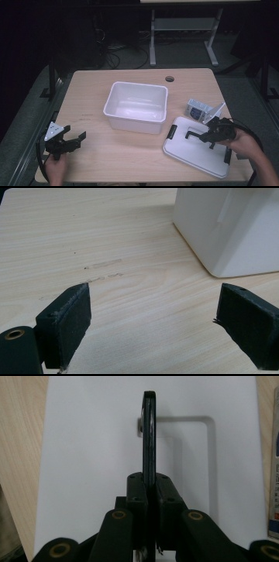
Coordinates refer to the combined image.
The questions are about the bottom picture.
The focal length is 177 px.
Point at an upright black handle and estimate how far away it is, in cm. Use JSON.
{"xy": [149, 433], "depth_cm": 9.2}
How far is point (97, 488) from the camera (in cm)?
14.6
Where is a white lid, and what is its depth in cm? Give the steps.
Position in the image: (87, 457)
Edge pixels: (40, 464), (261, 464)
Span in pixels = 261 - 40 = 221 px
Real span ~ 17.6 cm
Depth = focal length * real span / span in pixels = 177 * 17.6 / 221 = 14.1 cm
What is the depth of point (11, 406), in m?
0.187
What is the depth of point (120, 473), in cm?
13.9
